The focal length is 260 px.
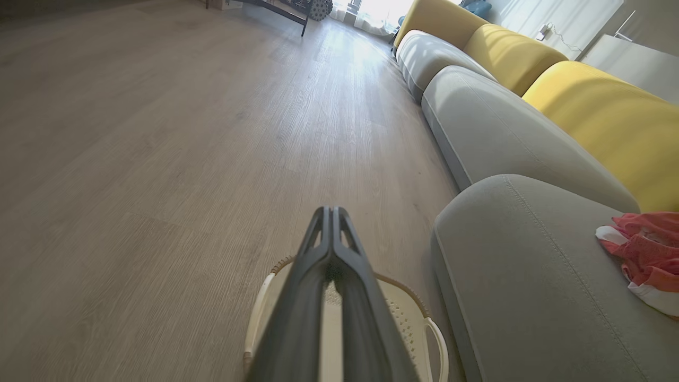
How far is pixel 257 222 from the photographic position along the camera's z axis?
2.142 feet

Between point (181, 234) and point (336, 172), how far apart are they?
515 mm

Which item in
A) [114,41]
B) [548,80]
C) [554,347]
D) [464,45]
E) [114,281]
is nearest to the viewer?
[554,347]

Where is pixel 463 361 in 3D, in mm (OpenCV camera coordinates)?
(252, 359, 509)

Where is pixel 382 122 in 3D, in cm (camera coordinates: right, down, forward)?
(23.9, -32.0, 138.6)

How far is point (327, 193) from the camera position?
2.701 feet

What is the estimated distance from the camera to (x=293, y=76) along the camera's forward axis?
55.68 inches

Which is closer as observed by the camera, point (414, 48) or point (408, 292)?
point (408, 292)

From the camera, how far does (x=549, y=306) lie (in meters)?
0.39

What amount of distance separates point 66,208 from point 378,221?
750 millimetres

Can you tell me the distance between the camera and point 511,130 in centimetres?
93.3

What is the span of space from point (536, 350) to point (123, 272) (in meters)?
0.71

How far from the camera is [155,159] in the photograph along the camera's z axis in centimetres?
67.9

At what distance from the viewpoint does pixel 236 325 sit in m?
0.47

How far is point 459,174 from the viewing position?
44.39 inches

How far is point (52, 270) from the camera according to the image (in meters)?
0.42

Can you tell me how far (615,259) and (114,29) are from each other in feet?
5.93

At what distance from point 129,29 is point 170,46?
8.02 inches

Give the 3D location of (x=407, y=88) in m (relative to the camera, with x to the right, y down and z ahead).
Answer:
(0.545, -0.744, 2.040)

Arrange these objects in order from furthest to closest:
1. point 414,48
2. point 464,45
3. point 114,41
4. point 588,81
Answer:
point 464,45
point 414,48
point 588,81
point 114,41

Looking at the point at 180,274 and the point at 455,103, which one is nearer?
the point at 180,274

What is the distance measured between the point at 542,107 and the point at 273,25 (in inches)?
76.37

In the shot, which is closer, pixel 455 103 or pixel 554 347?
pixel 554 347
